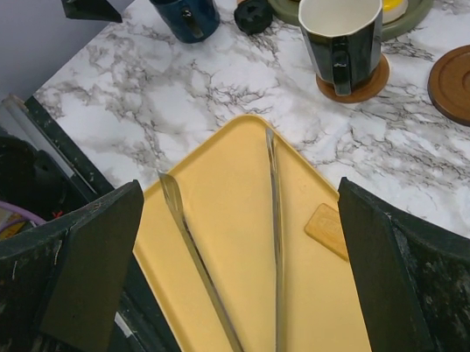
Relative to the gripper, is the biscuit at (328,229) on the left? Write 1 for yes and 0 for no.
0

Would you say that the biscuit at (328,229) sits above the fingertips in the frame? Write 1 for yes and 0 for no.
0.

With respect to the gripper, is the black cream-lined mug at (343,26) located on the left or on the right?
For the black cream-lined mug at (343,26), it's right.

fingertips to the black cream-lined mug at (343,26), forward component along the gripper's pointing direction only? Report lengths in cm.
Still 22.9 cm.

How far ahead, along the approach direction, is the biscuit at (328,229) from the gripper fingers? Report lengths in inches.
Close to 3.0 in.

